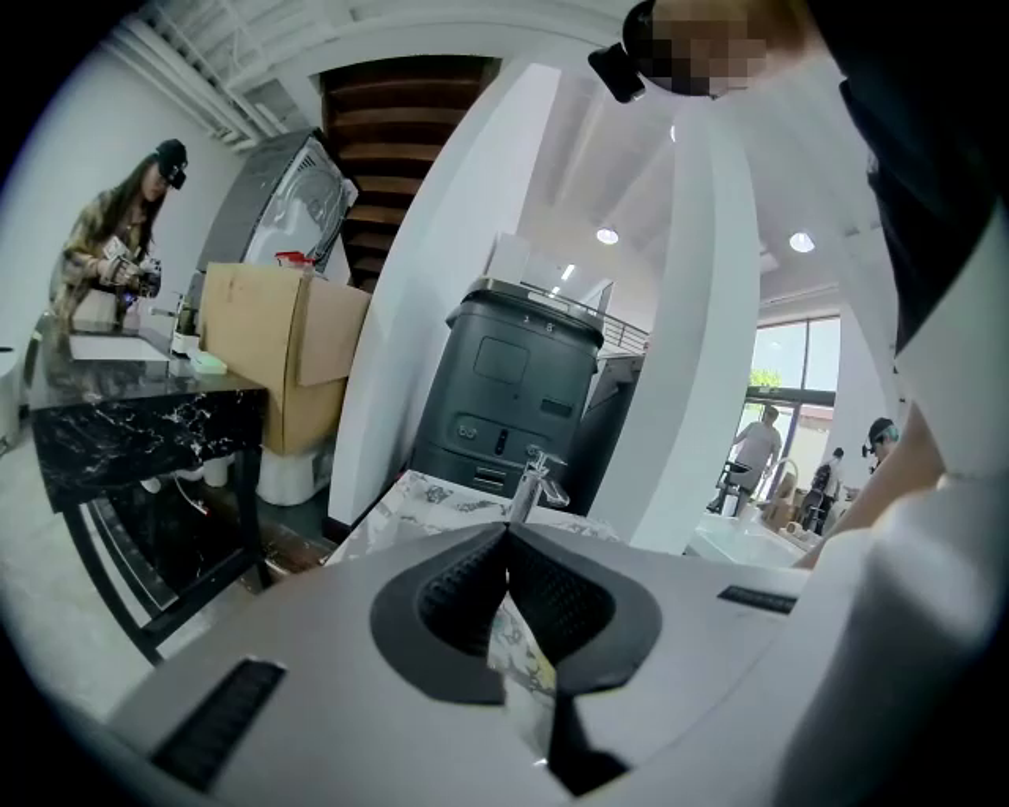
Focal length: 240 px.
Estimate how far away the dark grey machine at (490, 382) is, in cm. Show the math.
Actual size: about 51.5 cm
Edge pixels: (439, 367), (584, 409)
Size in the image = sqrt((584 - 439)^2 + (409 - 367)^2) = 151 px
Depth = focal length * actual size / size in the image = 240 * 51.5 / 151 = 81.9 cm
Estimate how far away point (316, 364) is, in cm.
49.4
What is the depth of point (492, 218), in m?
1.309
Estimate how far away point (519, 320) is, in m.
0.730
